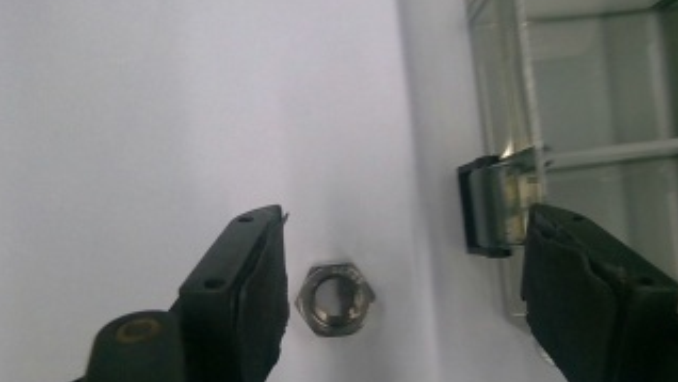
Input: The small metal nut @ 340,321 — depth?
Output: It's about 5.3 inches away.
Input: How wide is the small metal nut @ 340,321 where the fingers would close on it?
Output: 0.8 inches wide.
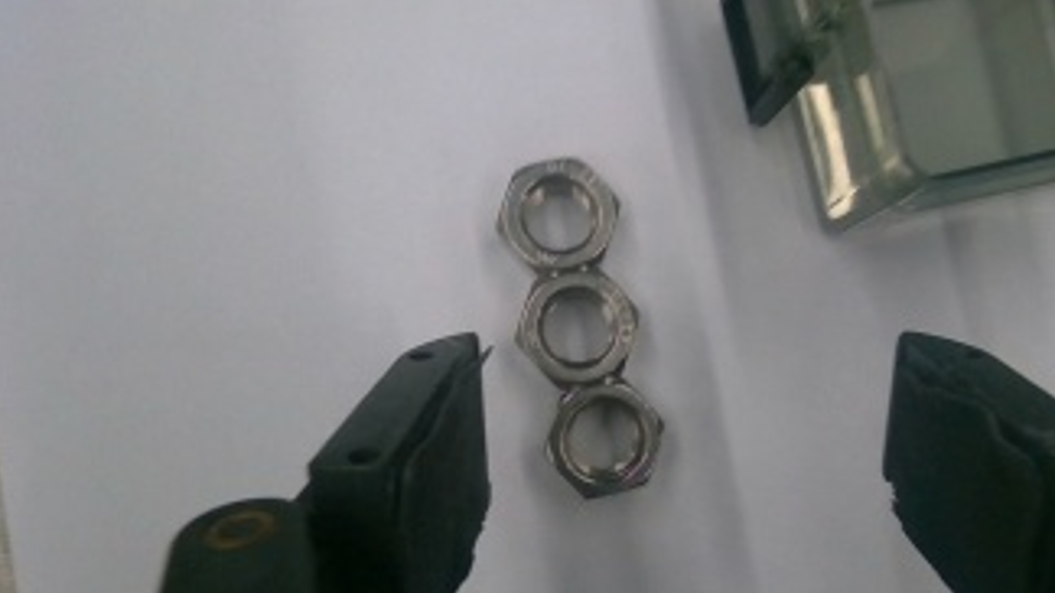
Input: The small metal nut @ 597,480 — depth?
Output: It's about 5.3 inches away.
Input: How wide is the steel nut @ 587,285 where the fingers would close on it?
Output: 0.9 inches wide.
